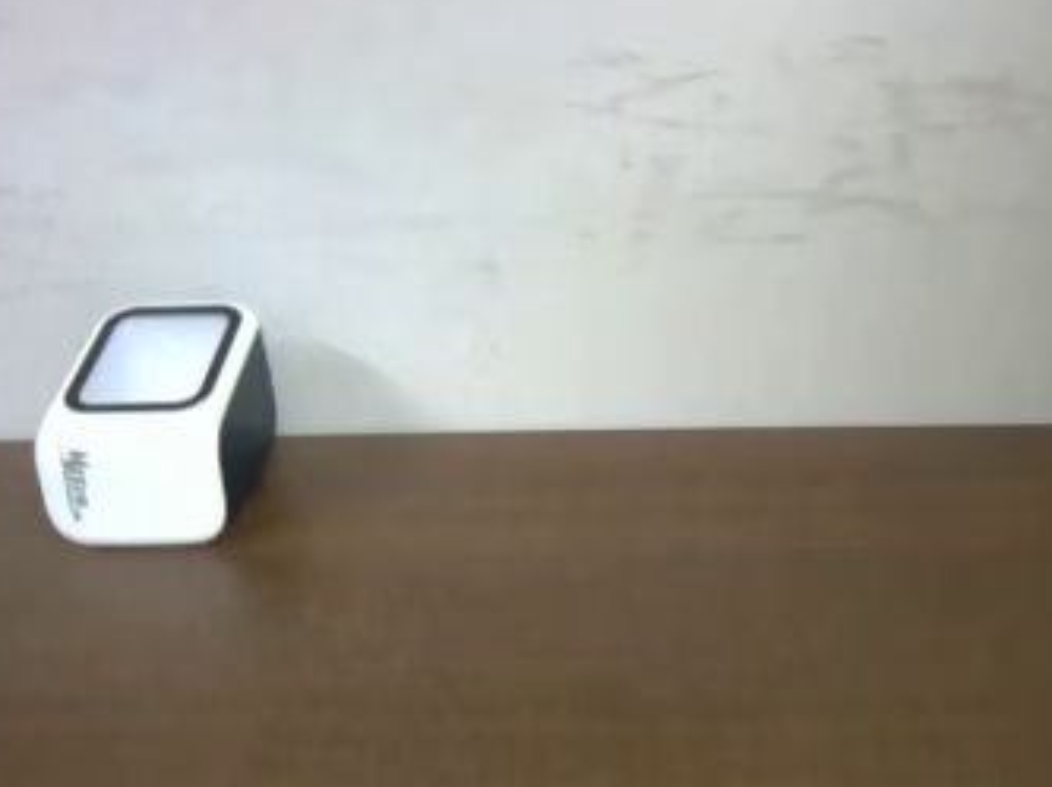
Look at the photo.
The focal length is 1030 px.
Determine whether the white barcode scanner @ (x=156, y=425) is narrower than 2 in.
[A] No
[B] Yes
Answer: [A]
